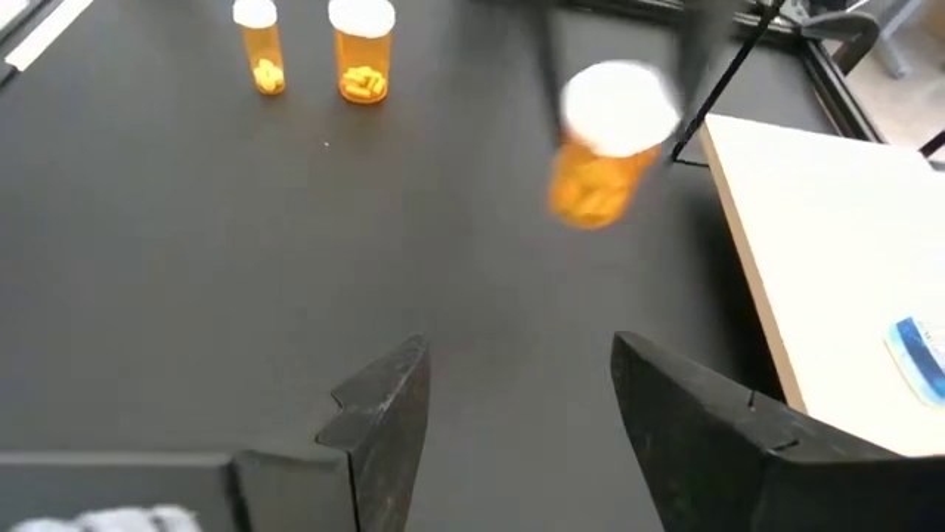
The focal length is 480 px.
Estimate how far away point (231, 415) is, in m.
0.24
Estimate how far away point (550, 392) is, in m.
0.27
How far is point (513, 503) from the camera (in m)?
0.24
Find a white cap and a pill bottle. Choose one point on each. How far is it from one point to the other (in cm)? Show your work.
White cap: at (617, 105), depth: about 19.3 cm
Pill bottle: at (369, 80), depth: about 36.2 cm
Gap in the image plane: about 15.8 cm
Depth gap = 36.2 - 19.3 = 16.9 cm
Distance = sqrt(gap in the image plane^2 + depth gap^2) = sqrt(15.8^2 + 16.9^2) = 23.1 cm
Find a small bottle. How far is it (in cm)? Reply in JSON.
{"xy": [267, 74], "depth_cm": 35.3}
